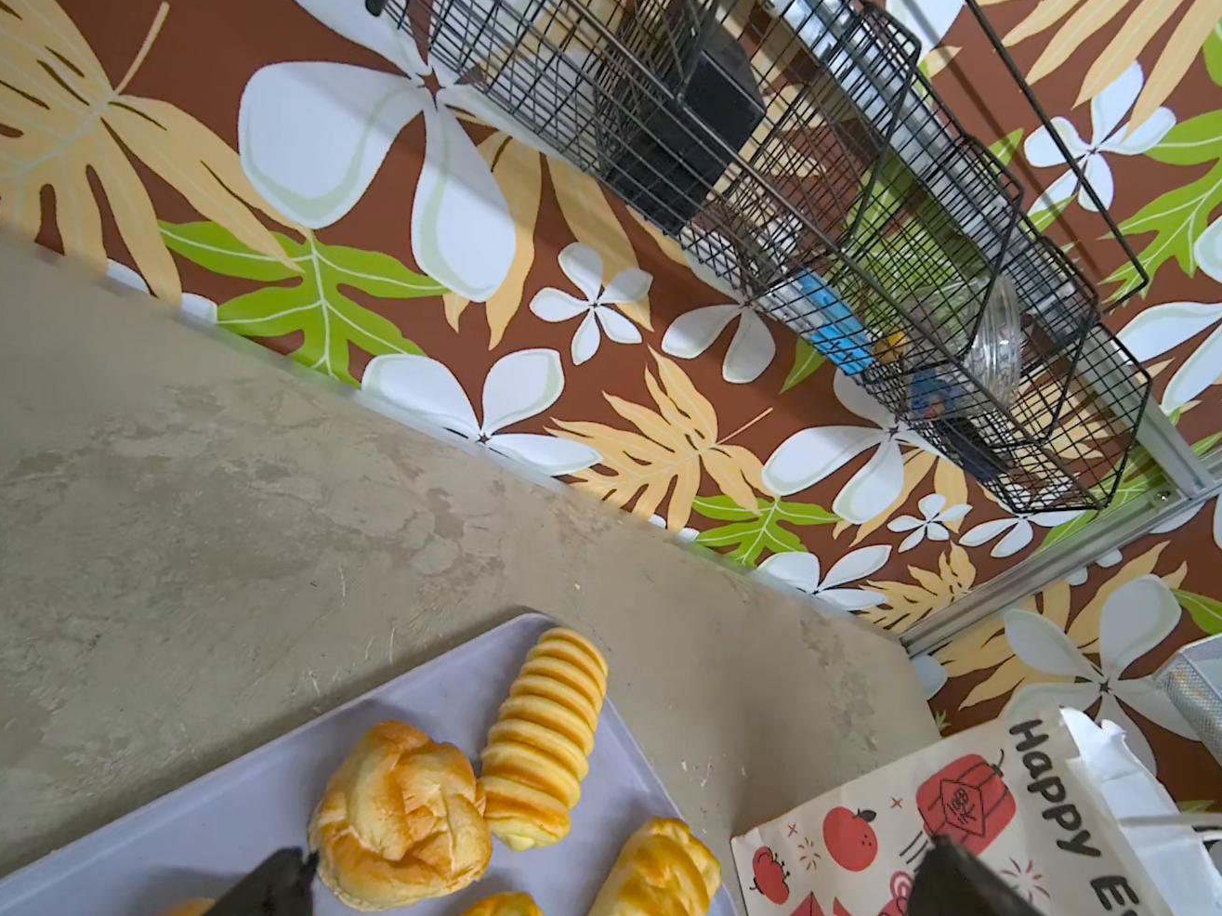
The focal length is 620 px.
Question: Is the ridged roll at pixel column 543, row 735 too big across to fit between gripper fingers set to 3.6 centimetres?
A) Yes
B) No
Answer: A

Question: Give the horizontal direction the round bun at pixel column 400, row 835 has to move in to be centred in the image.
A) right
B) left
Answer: A

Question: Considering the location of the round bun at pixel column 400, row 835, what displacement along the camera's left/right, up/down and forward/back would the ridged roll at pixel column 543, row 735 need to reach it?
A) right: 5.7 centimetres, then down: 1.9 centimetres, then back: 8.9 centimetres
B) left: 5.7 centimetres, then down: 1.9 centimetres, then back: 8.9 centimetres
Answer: B

